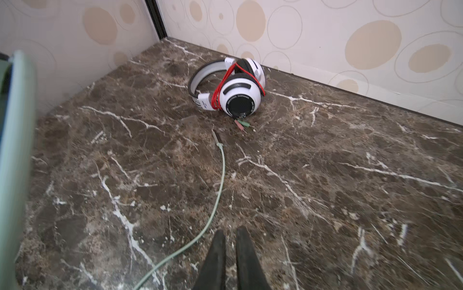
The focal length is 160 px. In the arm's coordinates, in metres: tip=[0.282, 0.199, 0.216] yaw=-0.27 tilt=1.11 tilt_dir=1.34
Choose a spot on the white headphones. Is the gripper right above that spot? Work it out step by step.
White headphones: pixel (238, 93)
Going straight down, the gripper lands at: (238, 258)
Gap right in the image: about 0.011 m
Gap up in the image: about 0.271 m
Image right, in the arm's axes = (cos(yaw), sin(yaw)) = (cos(-0.27), sin(-0.27)) = (0.964, -0.267)
Image up, in the arm's axes = (-sin(yaw), cos(yaw)) = (0.267, 0.964)
Move = gap right * image right + gap up * image up = 0.011 * (0.964, -0.267) + 0.271 * (0.267, 0.964) = (0.083, 0.258) m
New position = tip + move = (0.282, 0.199) + (0.083, 0.258) = (0.365, 0.457) m
Distance to move = sqrt(0.083^2 + 0.258^2) = 0.271 m
Lined up (within 0.02 m)? 0.271 >= 0.02, so no
